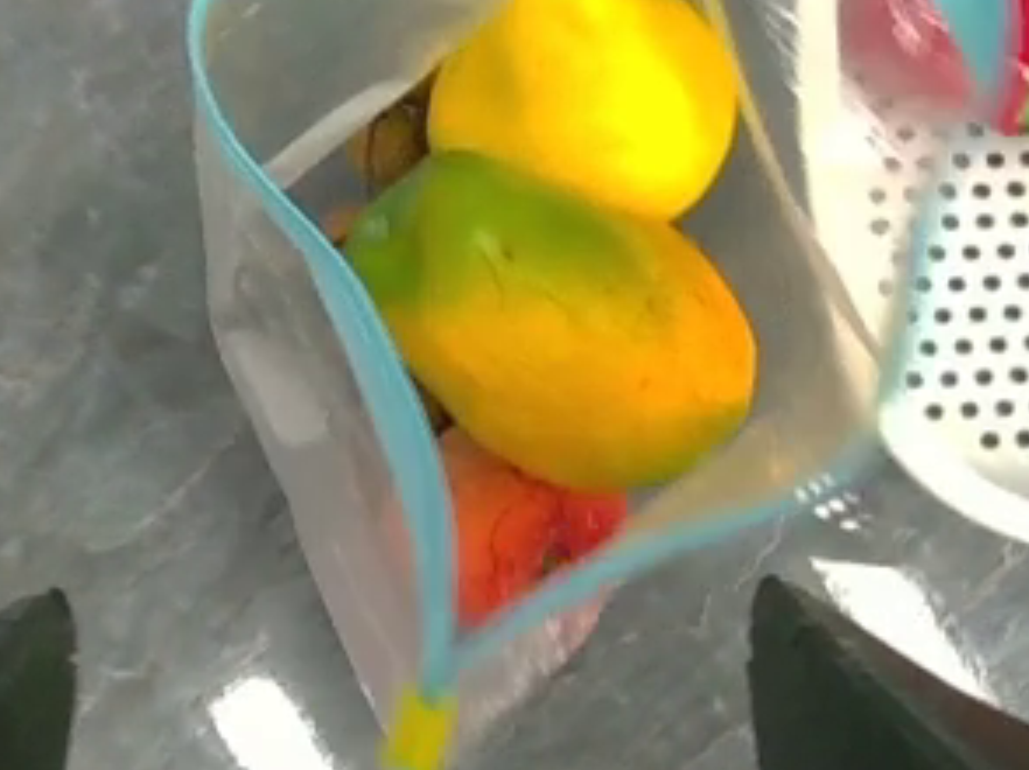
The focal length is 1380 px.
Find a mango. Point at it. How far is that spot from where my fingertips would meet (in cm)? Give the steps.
Where the fingertips would meet: at (407, 622), depth ≈ 14.9 cm
Mango: at (568, 323), depth ≈ 28.5 cm
Ahead = object depth − fingertip depth = 28.5 − 14.9 = 13.6 cm
Right of the fingertips ≈ 3.2 cm
Down from the fingertips ≈ -4.5 cm
Total distance = √(ahead² + right² + down²) = √(13.6² + 3.2² + (-4.5)²) = 14.7 cm
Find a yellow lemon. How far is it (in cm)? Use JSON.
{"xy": [593, 85], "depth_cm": 31.4}
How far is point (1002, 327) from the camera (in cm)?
45.8
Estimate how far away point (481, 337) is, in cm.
28.9
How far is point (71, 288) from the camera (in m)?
0.461
